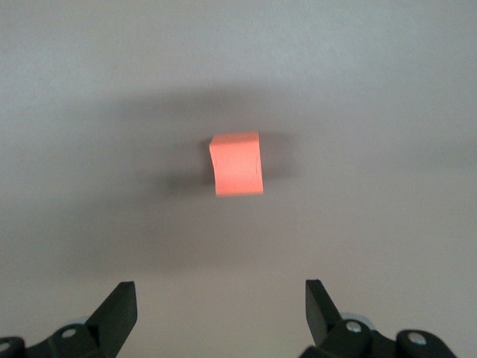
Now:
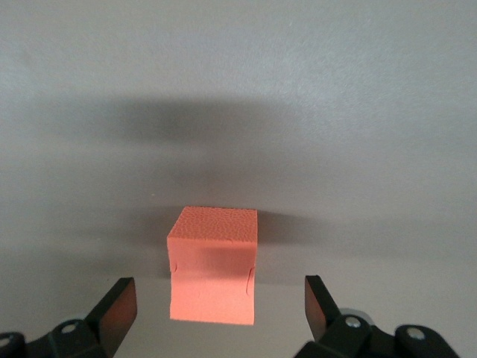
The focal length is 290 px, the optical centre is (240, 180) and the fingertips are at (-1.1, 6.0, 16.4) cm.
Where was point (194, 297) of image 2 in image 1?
[230, 180]
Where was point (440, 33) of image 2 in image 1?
out of view
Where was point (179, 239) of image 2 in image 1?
[216, 146]
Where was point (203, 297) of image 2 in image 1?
[234, 180]
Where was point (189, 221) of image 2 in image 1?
[219, 139]
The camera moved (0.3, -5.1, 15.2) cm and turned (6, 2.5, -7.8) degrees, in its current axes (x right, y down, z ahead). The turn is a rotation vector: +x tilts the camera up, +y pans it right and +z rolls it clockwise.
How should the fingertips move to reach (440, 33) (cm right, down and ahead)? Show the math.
Match in image 1: out of view, so can't triangulate
Estimated depth ~ 20.7 cm
Right of the camera ~ 14.5 cm
Down from the camera ~ -10.6 cm
From the fingertips = (right, down, depth) - fingertips = (14.5, -10.6, 20.7) - (-1.1, 6.0, 16.4) = (15.6, -16.6, 4.3) cm
If I closed now, would that point be between the fingertips? no
